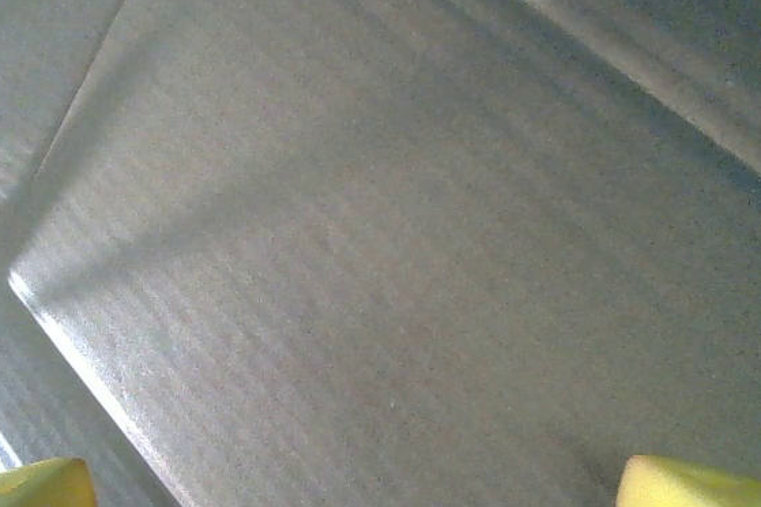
(1) In the approach direction, what's the distance between the fingertips and the cardboard located at <364, 267>?
Solution: 0.052 m.
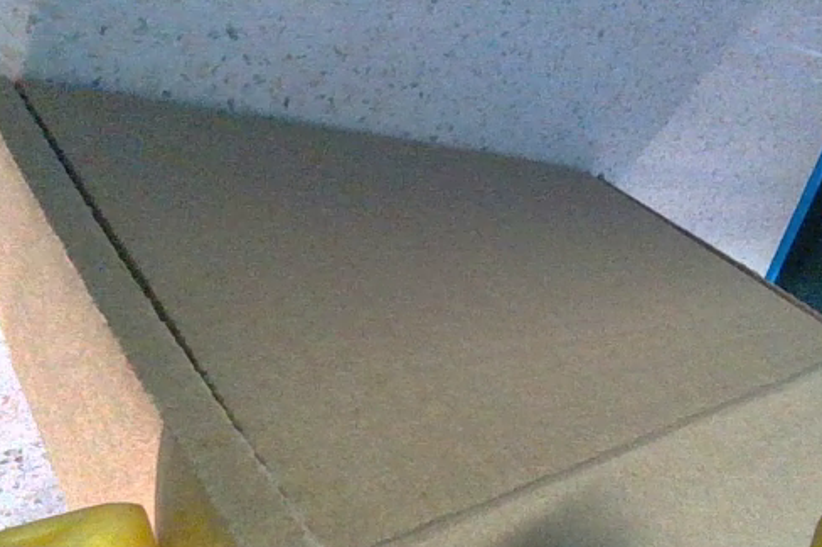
(2) In the approach direction, what's the distance between the fingertips and the cardboard located at <565, 445>?
Solution: 0.034 m.
